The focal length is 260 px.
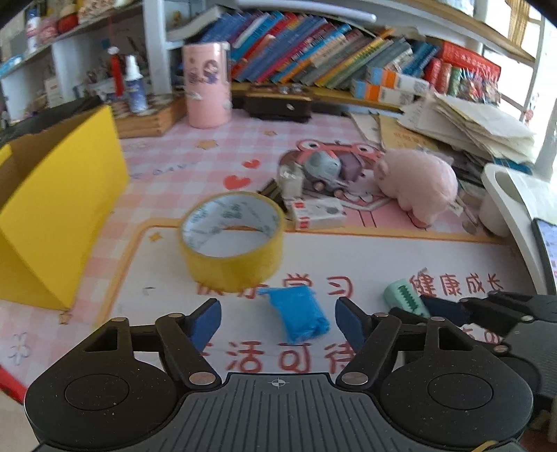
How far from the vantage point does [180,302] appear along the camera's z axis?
0.200 meters

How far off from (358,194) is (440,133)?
0.285 meters

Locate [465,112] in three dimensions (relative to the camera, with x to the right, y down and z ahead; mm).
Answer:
(352, -243, 355)

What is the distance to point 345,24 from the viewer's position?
41.0 centimetres

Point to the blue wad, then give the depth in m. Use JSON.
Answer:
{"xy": [301, 313], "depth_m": 0.174}

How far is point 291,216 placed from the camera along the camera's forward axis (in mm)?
265

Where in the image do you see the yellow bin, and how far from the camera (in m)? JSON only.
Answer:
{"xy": [59, 209], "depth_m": 0.170}

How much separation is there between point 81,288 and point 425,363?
0.273 meters

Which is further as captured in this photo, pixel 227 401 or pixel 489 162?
pixel 489 162

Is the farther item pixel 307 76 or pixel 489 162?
pixel 307 76

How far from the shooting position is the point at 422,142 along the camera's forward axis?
0.424 meters

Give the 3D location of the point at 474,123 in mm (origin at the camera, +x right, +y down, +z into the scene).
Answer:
(338, -203, 324)

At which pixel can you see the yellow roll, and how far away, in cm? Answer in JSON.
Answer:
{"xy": [232, 240], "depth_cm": 24.8}

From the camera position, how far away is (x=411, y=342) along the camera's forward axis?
3.21 inches

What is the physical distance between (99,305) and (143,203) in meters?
0.141

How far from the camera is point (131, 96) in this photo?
14.56 inches

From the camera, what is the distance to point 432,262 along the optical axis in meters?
0.239

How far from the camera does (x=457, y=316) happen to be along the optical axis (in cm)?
14.6

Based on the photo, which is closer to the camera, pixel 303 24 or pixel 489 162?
pixel 489 162

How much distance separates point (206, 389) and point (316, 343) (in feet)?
0.459
